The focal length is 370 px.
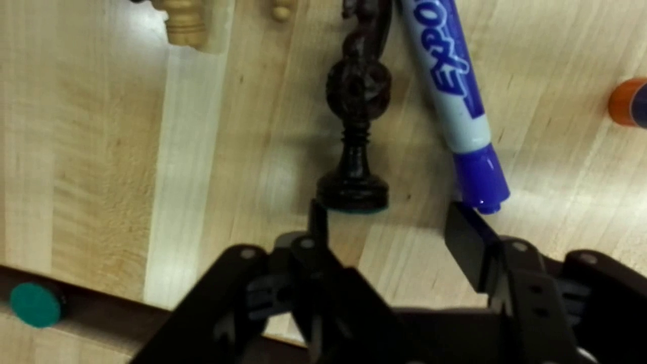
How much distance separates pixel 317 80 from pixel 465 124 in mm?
63

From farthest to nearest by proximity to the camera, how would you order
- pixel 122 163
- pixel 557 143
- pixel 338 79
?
pixel 122 163 → pixel 557 143 → pixel 338 79

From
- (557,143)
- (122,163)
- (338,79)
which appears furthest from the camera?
(122,163)

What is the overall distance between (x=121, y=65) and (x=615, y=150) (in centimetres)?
21.6

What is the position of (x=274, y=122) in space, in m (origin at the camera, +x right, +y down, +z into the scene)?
(-0.022, -0.027, 0.165)

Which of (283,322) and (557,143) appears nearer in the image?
(557,143)

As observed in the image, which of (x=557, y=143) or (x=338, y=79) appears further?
(x=557, y=143)

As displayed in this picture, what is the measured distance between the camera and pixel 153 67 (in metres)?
0.164

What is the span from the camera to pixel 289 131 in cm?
16.5

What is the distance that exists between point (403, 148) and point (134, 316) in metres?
0.179

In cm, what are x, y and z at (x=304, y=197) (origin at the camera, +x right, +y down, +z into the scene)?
(-0.9, 0.7, 17.2)

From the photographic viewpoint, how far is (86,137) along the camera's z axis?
176 mm

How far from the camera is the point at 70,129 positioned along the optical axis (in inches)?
6.92

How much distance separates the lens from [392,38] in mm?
152

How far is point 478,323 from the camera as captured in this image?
91 mm

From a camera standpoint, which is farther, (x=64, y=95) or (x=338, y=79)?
(x=64, y=95)

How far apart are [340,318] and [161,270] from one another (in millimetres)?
139

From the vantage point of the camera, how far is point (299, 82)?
15.9cm

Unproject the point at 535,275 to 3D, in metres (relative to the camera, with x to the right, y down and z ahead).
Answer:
(0.057, 0.025, 0.100)

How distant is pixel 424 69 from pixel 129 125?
5.26 inches

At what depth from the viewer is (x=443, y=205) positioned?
0.167 metres

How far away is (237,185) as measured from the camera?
0.572 feet

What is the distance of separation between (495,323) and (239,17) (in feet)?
0.474
